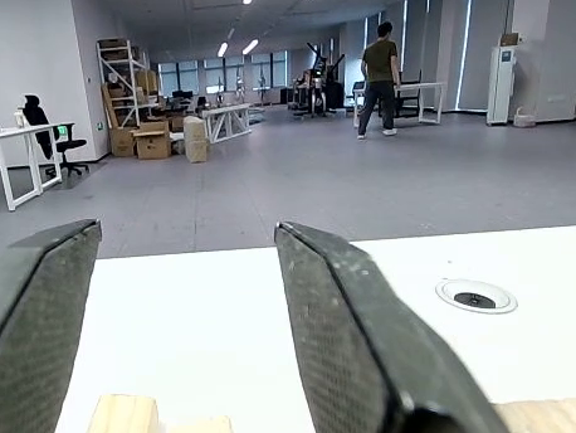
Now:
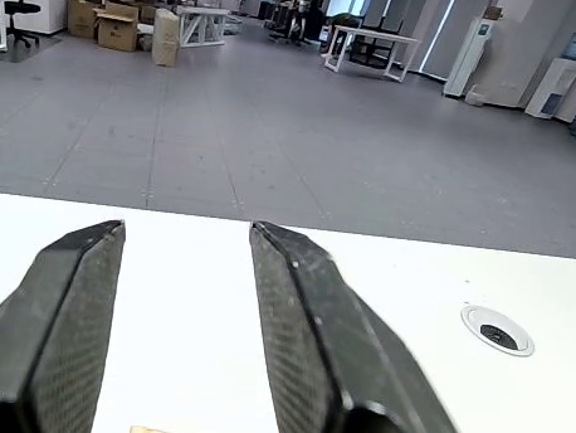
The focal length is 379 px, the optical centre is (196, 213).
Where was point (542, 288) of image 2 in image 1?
[541, 254]
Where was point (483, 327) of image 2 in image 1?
[458, 295]
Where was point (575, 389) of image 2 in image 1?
[568, 336]
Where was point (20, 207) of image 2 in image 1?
hidden
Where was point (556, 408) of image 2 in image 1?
[538, 355]
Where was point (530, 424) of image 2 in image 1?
[501, 372]
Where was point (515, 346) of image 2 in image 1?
[493, 306]
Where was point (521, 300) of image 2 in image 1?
[512, 267]
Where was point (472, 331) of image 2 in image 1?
[445, 300]
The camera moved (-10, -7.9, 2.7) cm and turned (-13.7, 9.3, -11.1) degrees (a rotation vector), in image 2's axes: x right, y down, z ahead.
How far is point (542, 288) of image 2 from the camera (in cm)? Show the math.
Match in image 1: (541, 254)
Lens distortion: small
Corrected for the turn = (541, 254) rotated by (13.7, -9.3, 11.1) degrees = (435, 216)
Disparity in x = 435 − 542 = -107 px
Pixels from centre = 435 − 196 = 239 px
Depth = (focal length × move right − pixels from centre × move ahead) / disparity = (379 × (-10) − 239 × 2.7) / (-107) = (-3790 − 645.3) / (-107) = -4435.3 / (-107) = 41.5 cm
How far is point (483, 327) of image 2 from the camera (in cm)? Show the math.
Match in image 1: (458, 295)
Lens distortion: small
Corrected for the turn = (458, 295) rotated by (13.7, -9.3, 11.1) degrees = (359, 238)
Disparity in x = 359 − 483 = -124 px
Pixels from centre = 359 − 196 = 163 px
Depth = (focal length × move right − pixels from centre × move ahead) / disparity = (379 × (-10) − 163 × 2.7) / (-124) = (-3790 − 440.1) / (-124) = -4230.1 / (-124) = 34.1 cm
